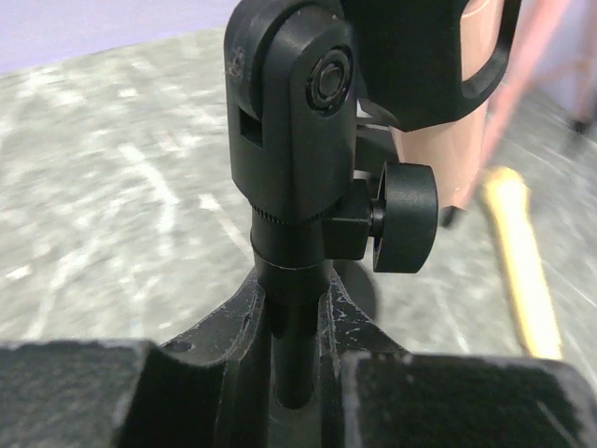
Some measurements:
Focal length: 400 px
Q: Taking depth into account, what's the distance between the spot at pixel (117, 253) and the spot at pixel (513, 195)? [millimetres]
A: Best guess: 429 millimetres.
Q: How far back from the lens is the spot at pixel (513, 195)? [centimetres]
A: Roughly 45.3 centimetres.
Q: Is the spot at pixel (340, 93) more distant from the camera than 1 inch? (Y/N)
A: Y
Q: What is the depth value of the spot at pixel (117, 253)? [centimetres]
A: Roughly 38.4 centimetres from the viewpoint.
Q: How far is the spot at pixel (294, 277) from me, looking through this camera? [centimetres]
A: Around 10.7 centimetres.
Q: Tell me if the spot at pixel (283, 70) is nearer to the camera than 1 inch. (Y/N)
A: N
